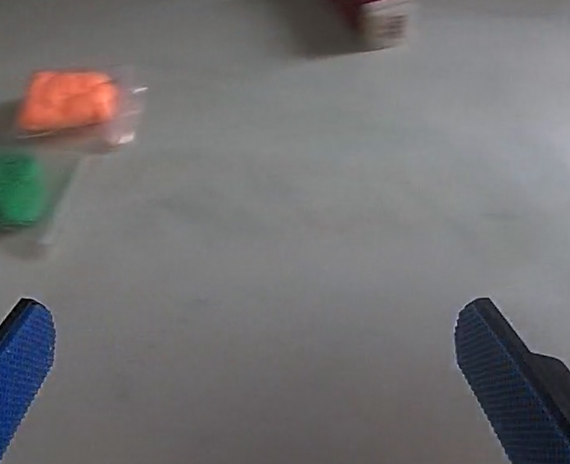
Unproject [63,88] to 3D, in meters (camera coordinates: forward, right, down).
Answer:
(0.245, -0.119, -0.075)

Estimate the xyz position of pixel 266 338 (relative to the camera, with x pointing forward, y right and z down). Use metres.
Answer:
(0.207, -0.007, 0.044)

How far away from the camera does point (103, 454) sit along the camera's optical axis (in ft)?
0.603

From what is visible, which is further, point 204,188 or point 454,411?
point 204,188

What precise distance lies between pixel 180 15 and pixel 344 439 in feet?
0.874

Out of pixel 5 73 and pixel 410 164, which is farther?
pixel 5 73

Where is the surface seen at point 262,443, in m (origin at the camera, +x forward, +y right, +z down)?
(0.187, -0.008, 0.083)

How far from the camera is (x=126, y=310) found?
0.213 metres

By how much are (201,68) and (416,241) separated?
0.156 m

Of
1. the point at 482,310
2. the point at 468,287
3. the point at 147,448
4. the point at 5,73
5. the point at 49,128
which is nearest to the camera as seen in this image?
the point at 482,310

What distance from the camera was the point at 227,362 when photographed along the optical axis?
0.202m

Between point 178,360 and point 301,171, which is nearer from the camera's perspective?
point 178,360

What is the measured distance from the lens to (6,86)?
280 mm

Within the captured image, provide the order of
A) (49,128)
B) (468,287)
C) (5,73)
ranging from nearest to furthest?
(468,287) < (49,128) < (5,73)

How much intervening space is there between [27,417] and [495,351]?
0.189 m

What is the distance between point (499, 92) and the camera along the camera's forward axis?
10.36 inches

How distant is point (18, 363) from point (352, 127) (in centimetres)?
20.2

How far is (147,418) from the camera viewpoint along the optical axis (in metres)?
0.191

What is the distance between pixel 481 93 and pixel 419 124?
0.047 m

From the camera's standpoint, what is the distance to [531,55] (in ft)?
0.906

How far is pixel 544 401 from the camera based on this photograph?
0.262ft

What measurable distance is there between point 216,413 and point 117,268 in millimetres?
80

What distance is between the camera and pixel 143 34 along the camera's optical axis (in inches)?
11.61
